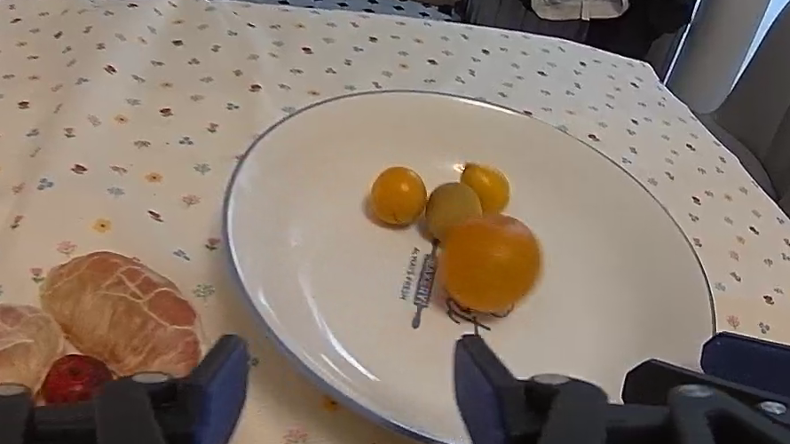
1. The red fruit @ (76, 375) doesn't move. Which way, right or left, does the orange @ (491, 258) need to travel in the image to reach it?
Left.
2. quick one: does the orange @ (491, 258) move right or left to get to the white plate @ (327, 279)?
Left.
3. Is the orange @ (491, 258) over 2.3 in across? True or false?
False.
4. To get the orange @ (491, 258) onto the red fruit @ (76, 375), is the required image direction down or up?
Down.
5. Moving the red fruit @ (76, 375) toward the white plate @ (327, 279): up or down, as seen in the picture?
Up.
